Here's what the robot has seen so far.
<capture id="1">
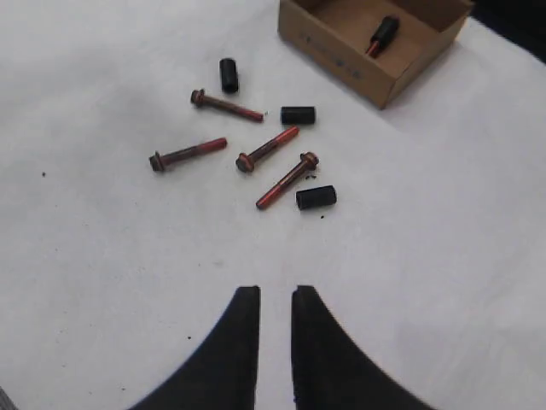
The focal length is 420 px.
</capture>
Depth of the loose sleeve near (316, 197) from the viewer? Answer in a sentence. The distance between the lens and the loose sleeve near (316, 197) is 14.9 in.
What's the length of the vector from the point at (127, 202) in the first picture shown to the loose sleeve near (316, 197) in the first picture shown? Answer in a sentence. The real-world distance between the point at (127, 202) in the first picture shown and the loose sleeve near (316, 197) in the first picture shown is approximately 6.8 in.
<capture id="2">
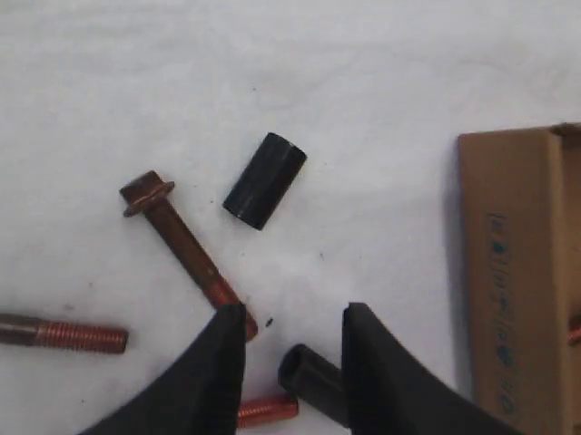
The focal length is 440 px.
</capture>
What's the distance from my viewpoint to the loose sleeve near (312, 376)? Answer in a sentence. As far as I can tell, the loose sleeve near (312, 376) is 6.6 in from the camera.
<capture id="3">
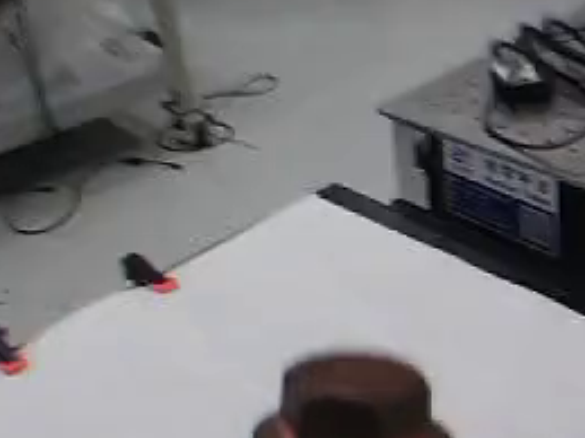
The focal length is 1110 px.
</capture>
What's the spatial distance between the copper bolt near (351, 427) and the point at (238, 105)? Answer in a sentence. The straight-line distance between the copper bolt near (351, 427) and the point at (238, 105) is 117.8 in.
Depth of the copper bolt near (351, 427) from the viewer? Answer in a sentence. The range from the camera to the copper bolt near (351, 427) is 4.1 in.
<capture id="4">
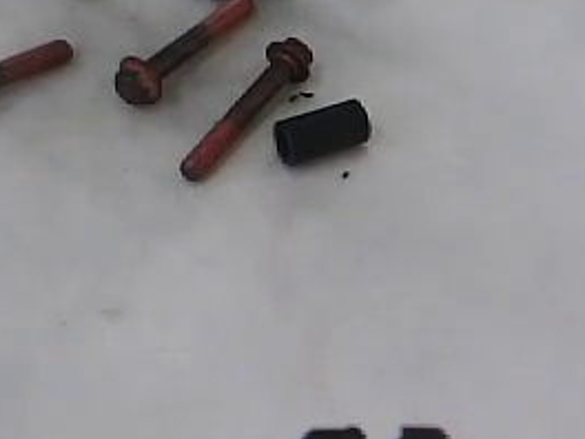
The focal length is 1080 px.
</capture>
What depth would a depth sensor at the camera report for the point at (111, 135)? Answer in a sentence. Along the camera's viewing axis, the point at (111, 135) is 16.7 in out.
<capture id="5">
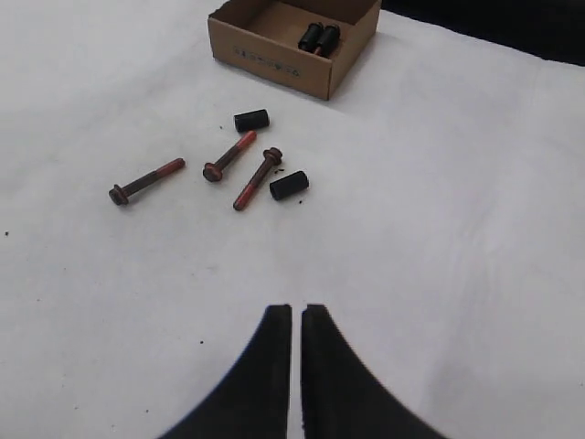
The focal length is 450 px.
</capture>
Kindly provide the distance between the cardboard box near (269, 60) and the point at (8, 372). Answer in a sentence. The estimated distance from the point at (8, 372) to the cardboard box near (269, 60) is 14.7 in.
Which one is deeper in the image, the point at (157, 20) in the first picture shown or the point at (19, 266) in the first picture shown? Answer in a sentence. Seen from the camera, of the point at (19, 266) in the first picture shown and the point at (157, 20) in the first picture shown the further one is the point at (157, 20) in the first picture shown.
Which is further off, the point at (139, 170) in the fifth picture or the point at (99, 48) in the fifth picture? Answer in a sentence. When the point at (139, 170) in the fifth picture and the point at (99, 48) in the fifth picture are compared by camera distance, the farther is the point at (99, 48) in the fifth picture.
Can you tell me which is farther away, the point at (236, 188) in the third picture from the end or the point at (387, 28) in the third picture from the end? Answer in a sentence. For the point at (236, 188) in the third picture from the end versus the point at (387, 28) in the third picture from the end, the deeper object is the point at (387, 28) in the third picture from the end.
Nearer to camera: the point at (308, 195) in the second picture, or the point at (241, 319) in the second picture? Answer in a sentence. Of the point at (308, 195) in the second picture and the point at (241, 319) in the second picture, the shallower in depth is the point at (241, 319) in the second picture.
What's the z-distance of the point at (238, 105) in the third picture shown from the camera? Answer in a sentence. The distance between the lens and the point at (238, 105) in the third picture shown is 121.0 in.
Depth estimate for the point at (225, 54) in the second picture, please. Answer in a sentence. Along the camera's viewing axis, the point at (225, 54) in the second picture is 6.4 in out.
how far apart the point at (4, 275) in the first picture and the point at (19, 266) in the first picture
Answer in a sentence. Measured in 3D, the distance from the point at (4, 275) in the first picture to the point at (19, 266) in the first picture is 0.5 in.
